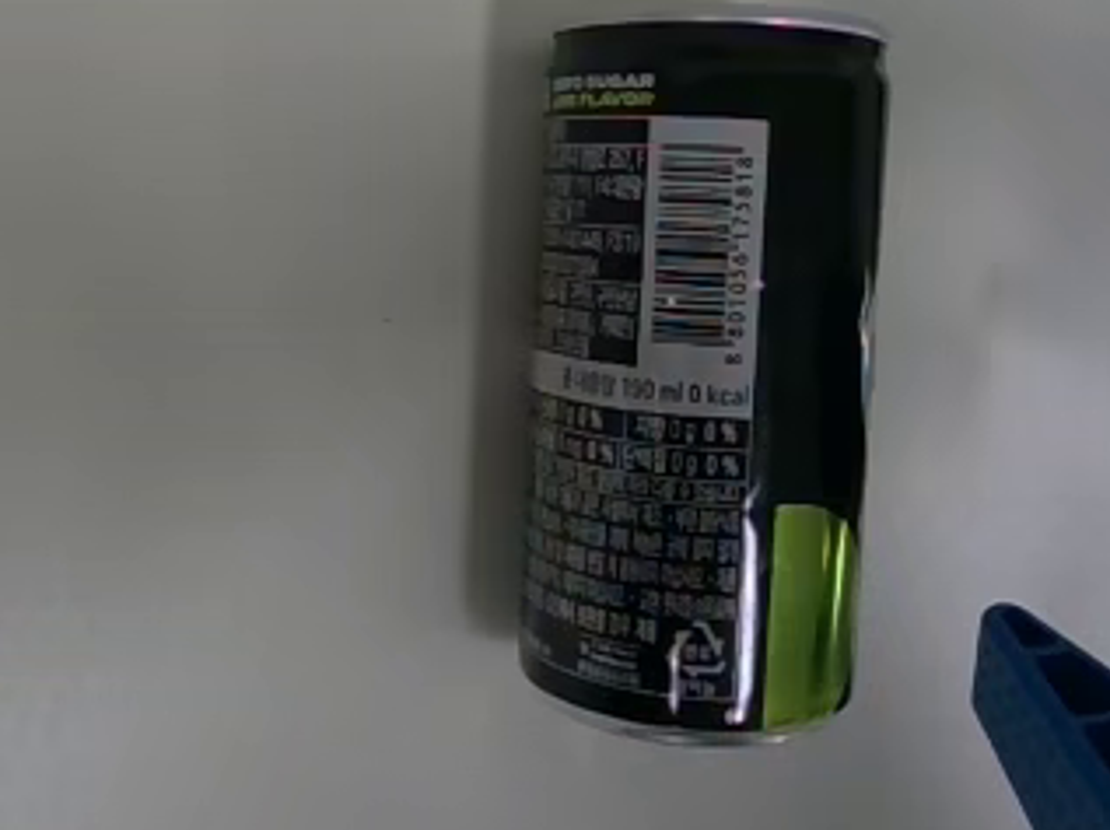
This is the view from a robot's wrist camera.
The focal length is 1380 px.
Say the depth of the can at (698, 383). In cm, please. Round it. approx. 19 centimeters
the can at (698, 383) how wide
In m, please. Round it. approx. 0.05 meters
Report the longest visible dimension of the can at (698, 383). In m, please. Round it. approx. 0.10 meters
